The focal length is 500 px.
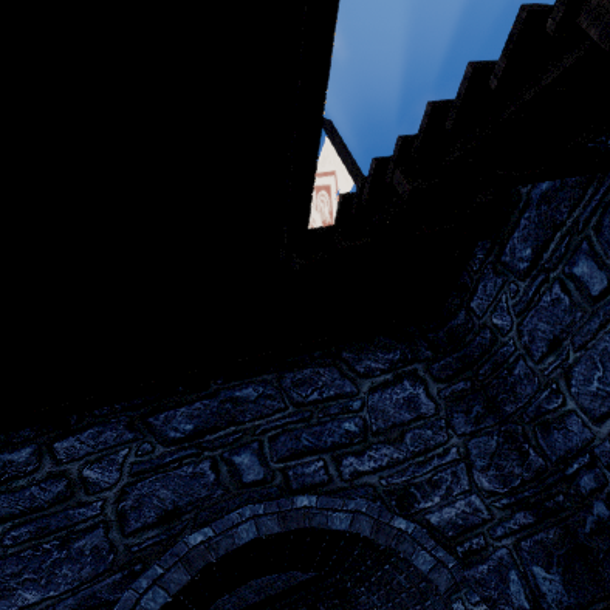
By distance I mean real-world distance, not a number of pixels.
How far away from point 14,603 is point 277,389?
108 inches

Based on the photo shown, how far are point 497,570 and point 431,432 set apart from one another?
1504 mm

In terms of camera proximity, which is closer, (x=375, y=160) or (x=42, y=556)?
(x=375, y=160)

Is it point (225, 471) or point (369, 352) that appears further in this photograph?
point (369, 352)

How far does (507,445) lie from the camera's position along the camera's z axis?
4.94 metres

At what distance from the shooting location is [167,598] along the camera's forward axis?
383 cm

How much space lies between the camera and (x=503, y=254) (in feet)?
15.8

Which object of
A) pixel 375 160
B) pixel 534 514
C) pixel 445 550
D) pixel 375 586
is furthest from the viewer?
pixel 375 586

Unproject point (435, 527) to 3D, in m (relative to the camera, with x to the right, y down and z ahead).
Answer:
(1.25, 2.15, 4.40)

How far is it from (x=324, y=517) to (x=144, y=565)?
60.0 inches

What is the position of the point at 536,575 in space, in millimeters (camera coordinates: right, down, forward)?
(2209, 2588, 4170)

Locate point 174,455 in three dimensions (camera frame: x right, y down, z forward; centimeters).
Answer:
(-119, 142, 467)

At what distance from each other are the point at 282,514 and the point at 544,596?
8.51 feet

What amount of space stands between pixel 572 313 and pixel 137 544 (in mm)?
4215

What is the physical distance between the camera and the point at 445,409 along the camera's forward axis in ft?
17.2

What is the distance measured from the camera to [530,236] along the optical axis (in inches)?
174

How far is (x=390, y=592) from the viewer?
494 cm

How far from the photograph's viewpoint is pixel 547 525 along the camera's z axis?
4430 millimetres

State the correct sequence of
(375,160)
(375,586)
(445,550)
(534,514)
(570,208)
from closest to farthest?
(375,160)
(570,208)
(445,550)
(534,514)
(375,586)

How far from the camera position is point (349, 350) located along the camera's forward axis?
561 centimetres

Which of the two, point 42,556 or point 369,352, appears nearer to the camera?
point 42,556

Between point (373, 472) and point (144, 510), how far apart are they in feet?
6.88

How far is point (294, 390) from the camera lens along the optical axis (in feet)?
17.1
